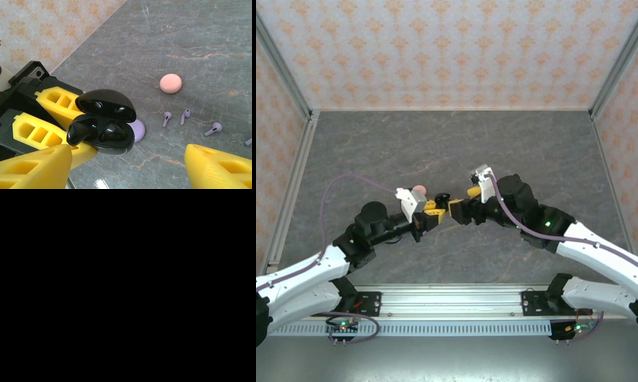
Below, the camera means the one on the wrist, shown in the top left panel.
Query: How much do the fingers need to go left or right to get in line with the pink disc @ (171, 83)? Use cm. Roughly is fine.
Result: From here, 10 centimeters right.
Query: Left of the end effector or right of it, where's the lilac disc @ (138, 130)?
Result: right
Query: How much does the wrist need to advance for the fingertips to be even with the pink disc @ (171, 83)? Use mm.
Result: Approximately 252 millimeters.
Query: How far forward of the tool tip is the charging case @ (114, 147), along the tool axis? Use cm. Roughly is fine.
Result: 1 centimeter along the approach axis.
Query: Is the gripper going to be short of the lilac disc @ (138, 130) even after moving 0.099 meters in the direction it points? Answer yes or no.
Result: yes
